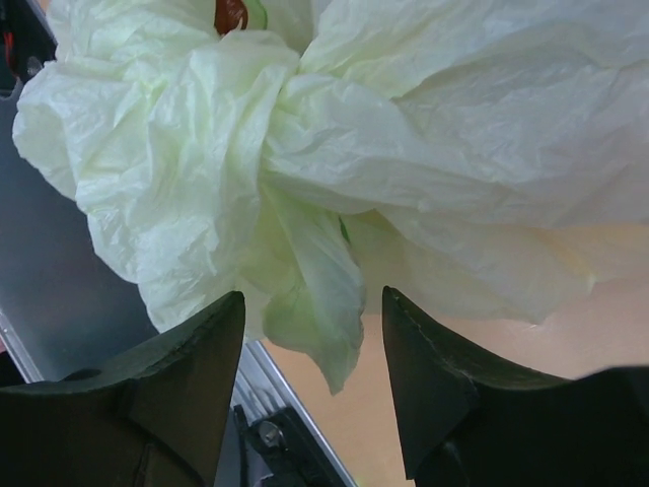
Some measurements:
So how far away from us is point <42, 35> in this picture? 0.392 m
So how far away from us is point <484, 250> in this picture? 0.134 m
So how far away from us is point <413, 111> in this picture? 0.101 m
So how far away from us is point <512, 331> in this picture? 0.238 m
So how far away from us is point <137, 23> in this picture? 0.113 m
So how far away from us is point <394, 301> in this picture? 0.130 m
